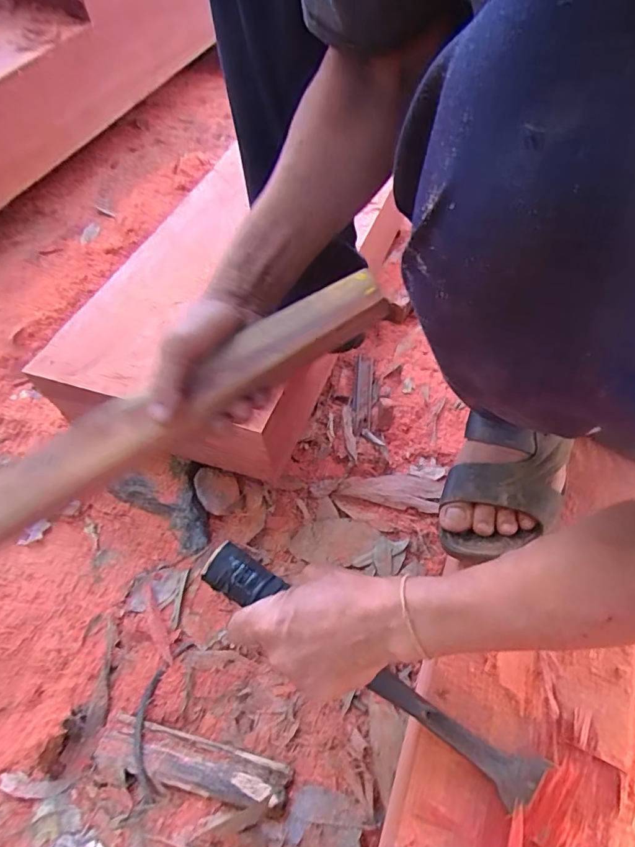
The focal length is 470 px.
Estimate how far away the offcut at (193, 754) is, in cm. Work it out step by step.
Edges: (98, 741), (285, 796)
Real span ≈ 22.3 cm
Apparent span = sqrt((285 - 98)^2 + (796 - 741)^2) = 195 px
Distance from the camera = focal length * real span / apparent span = 470 * 22.3 / 195 = 53.7 cm
